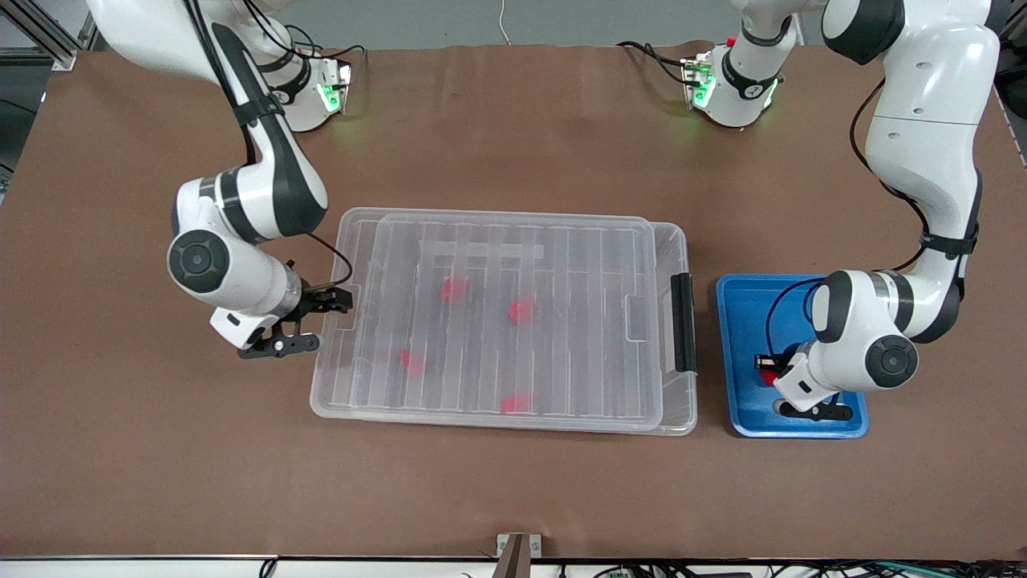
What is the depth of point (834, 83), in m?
1.330
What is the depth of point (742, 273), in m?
1.134
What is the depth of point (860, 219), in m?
1.189
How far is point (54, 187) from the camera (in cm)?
125.4
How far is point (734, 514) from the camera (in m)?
0.980
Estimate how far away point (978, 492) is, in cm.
97.9
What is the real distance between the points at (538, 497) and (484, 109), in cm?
90.2
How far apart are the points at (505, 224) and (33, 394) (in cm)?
102.4
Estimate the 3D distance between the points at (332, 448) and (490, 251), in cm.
49.9
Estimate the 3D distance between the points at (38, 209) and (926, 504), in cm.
197.8
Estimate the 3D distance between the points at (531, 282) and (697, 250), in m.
0.436
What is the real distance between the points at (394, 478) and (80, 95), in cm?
127.4
